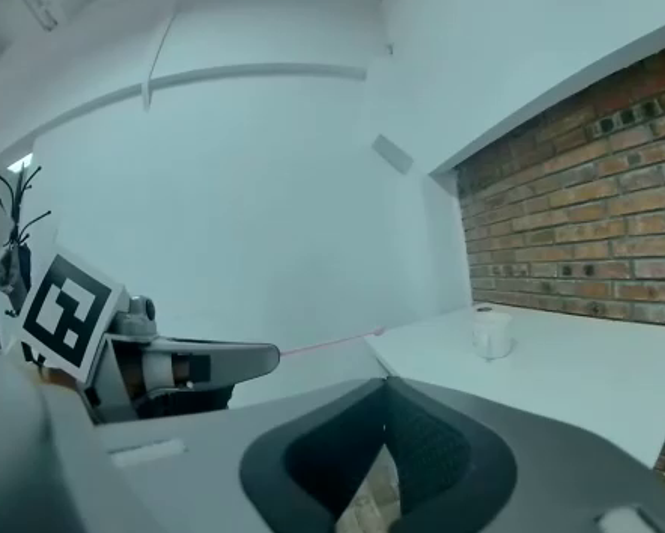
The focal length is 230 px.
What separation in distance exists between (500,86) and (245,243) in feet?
3.678

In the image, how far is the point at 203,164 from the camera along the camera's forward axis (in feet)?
3.292

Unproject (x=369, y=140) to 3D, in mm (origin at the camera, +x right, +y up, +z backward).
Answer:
(168, 656, -1093)

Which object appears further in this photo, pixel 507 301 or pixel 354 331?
pixel 354 331

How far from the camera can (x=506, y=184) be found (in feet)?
2.225

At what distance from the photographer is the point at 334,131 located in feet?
3.538

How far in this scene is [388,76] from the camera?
1.059 m

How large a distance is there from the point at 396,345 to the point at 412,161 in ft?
2.770

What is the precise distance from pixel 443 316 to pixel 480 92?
0.864 meters

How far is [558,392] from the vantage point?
224mm

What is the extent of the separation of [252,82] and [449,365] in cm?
151.9

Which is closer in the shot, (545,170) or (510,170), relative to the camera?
(545,170)

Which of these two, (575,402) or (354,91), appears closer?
(575,402)

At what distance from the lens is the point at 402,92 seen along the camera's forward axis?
3.435ft

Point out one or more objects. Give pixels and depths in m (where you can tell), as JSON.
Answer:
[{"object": "spoon", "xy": [330, 342]}, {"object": "cup", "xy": [492, 330], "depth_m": 0.405}]

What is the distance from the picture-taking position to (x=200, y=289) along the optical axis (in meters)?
0.981

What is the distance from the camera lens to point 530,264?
61.4cm

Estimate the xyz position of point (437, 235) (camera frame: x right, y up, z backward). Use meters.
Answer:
(0.478, 0.148, -0.970)
